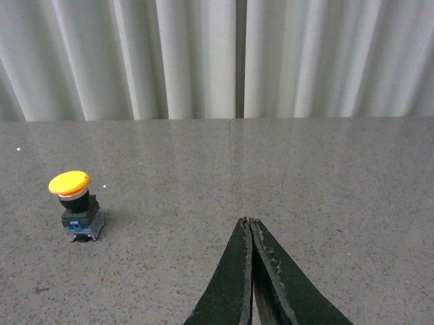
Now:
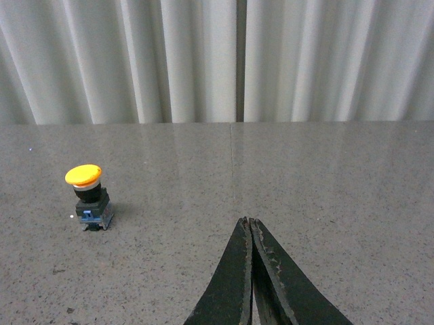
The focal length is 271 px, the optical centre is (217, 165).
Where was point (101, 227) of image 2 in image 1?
[90, 238]
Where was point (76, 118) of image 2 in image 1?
[69, 114]
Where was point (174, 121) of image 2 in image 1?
[171, 117]
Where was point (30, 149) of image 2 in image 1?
[18, 148]
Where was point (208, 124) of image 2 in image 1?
[206, 120]
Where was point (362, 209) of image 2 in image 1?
[371, 216]
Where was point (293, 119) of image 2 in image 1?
[295, 115]
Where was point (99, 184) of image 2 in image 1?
[87, 192]
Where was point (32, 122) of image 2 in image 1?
[21, 118]
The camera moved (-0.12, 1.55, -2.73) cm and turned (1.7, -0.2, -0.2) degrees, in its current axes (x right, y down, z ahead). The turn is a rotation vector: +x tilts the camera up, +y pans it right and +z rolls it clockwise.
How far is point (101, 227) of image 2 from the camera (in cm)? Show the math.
In image 1: (90, 238)
Lens distortion: small
With the camera's turn undone = (90, 238) rotated by (-1.7, 0.2, 0.2) degrees = (90, 246)
Disparity in y = 246 − 227 = 19 px
Pixels from centre = 246 − 165 = 81 px
Depth = (focal length × move down − pixels from centre × move ahead) ÷ disparity = (271 × 1.55 − 81 × (-2.73)) ÷ 19 = (420.05 − (-221.13)) ÷ 19 = 641.18 ÷ 19 = 33.7 cm
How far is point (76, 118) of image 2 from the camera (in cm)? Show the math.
In image 1: (69, 114)
Lens distortion: small
With the camera's turn undone = (69, 114) rotated by (-1.7, 0.2, 0.2) degrees = (71, 122)
Disparity in x = 71 − 76 = -5 px, too small to triangulate
Depth ≈ 70.0 cm
